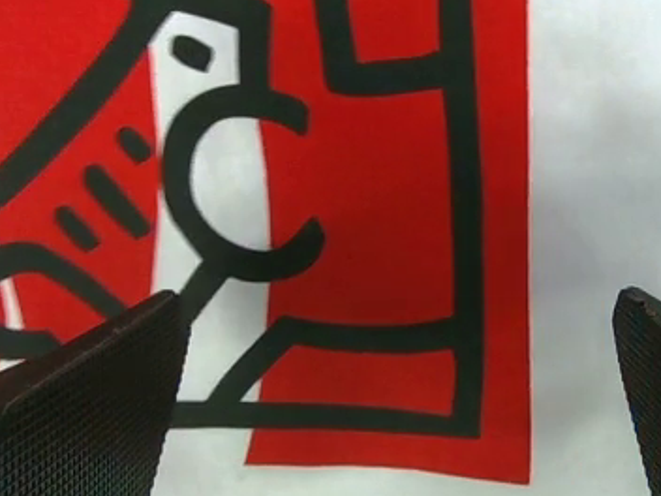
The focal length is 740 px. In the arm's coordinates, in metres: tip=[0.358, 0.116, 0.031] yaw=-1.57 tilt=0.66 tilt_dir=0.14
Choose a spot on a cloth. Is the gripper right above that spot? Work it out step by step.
Cloth: at (393, 57)
Going straight down, the gripper lands at: (406, 283)
Offset right in the image ≈ -0.002 m
Offset up in the image ≈ 0.050 m
Image right, in the arm's axes = (cos(yaw), sin(yaw)) = (cos(-1.57), sin(-1.57)) = (0.001, -1.000)
Image up, in the arm's axes = (-sin(yaw), cos(yaw)) = (1.000, 0.001)
Move = offset right · image right + offset up · image up = -0.002 · (0.001, -1.000) + 0.050 · (1.000, 0.001) = (0.050, 0.002) m
New position = tip + move = (0.358, 0.116) + (0.050, 0.002) = (0.408, 0.118) m
Length of the move = √(0.050² + 0.002²) = 0.050 m
Lined up (within 0.02 m)? 0.050 ≥ 0.02, so no
